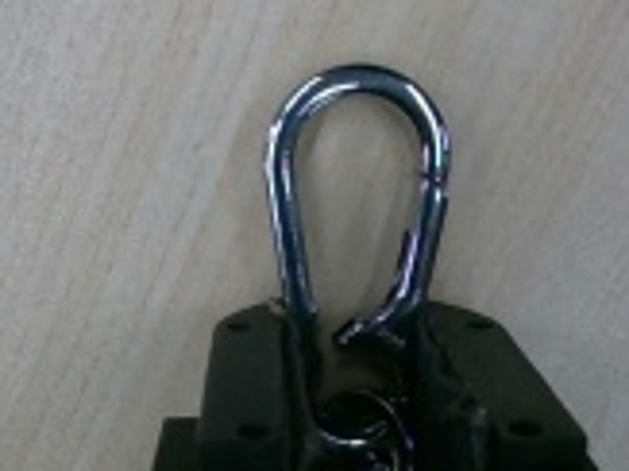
### I'd like the distance from the camera to the silver carabiner seen at (356, 198).
(1) 58 millimeters
(2) 102 millimeters
(3) 177 millimeters
2

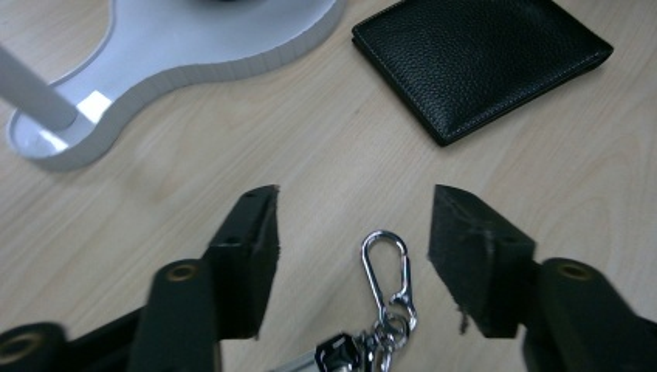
### I'd like the distance from the camera to the bench seen at (233, 169).
(1) 183 millimeters
(2) 430 millimeters
(3) 280 millimeters
1

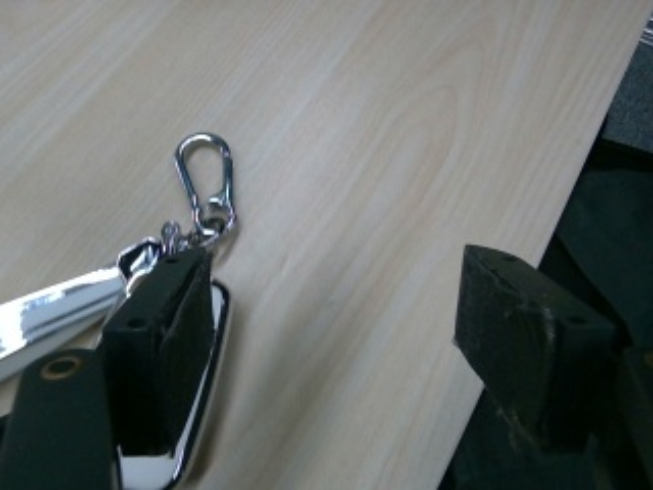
### I'd like the distance from the camera to the striped white strap seen at (3, 337).
(1) 246 millimeters
(2) 129 millimeters
2

